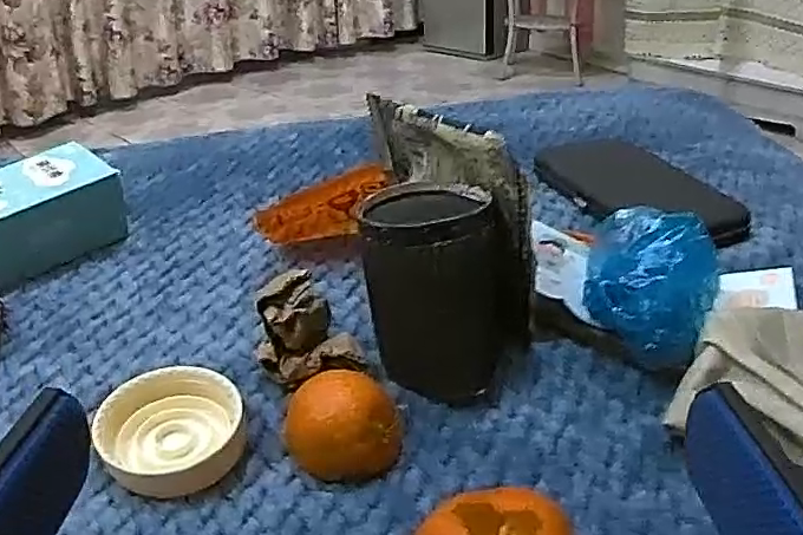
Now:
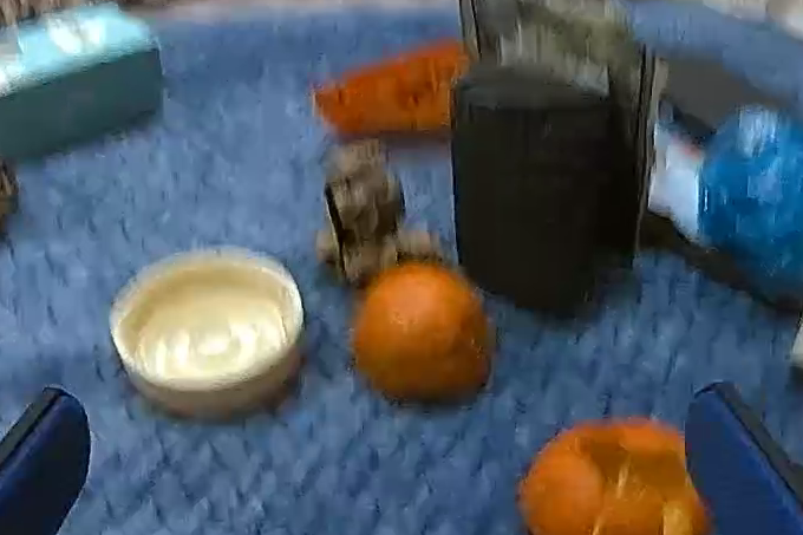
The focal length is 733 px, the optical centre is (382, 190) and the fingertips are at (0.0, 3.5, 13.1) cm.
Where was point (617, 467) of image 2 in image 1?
[497, 523]
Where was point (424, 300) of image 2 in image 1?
[339, 396]
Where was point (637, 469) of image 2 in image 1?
[514, 524]
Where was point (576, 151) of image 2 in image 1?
[469, 260]
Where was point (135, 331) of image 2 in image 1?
[110, 433]
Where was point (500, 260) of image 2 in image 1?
[409, 356]
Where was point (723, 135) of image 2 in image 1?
[606, 228]
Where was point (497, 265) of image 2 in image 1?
[407, 360]
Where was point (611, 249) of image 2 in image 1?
[512, 338]
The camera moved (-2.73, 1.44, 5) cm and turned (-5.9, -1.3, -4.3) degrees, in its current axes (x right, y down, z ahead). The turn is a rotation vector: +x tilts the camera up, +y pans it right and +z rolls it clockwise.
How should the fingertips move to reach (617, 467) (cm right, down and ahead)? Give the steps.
In image 1: (497, 523)
Lens distortion: too large to triangulate
Depth by eye ~ 15.9 cm
Right of the camera ~ 5.6 cm
Down from the camera ~ 6.6 cm
From the fingertips = (right, down, depth) - fingertips = (5.6, 6.6, 15.9) - (0.0, 3.5, 13.1) = (5.6, 3.1, 2.8) cm
Between the fingers? no
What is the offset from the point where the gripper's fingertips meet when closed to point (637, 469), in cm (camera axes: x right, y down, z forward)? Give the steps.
In image 1: (514, 524)
Lens distortion: too large to triangulate
Depth by eye ~ 15.9 cm
Right of the camera ~ 6.1 cm
Down from the camera ~ 6.7 cm
From the fingertips = (right, down, depth) - fingertips = (6.1, 6.7, 15.9) - (0.0, 3.5, 13.1) = (6.1, 3.2, 2.8) cm
Between the fingers? no
